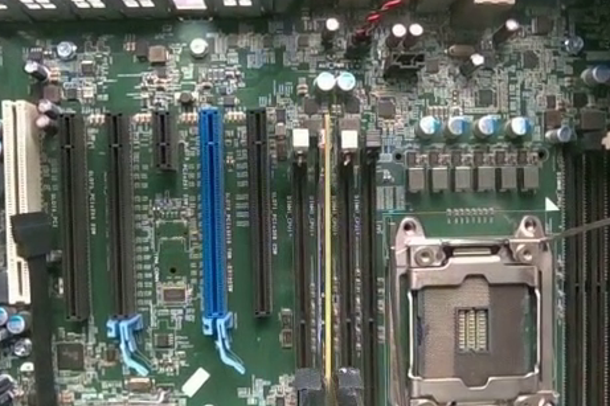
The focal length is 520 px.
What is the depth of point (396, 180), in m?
0.239
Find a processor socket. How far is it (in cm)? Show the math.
Position in the image: (473, 298)
Endpoints: (392, 327), (552, 325)
Span in the image = sqrt((552 - 392)**2 + (327 - 325)**2) = 160 px
True span ~ 7.6 cm
Depth = focal length * true span / span in the image = 520 * 7.6 / 160 = 24.7 cm
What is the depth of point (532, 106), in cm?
24.0
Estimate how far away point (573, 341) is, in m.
0.239
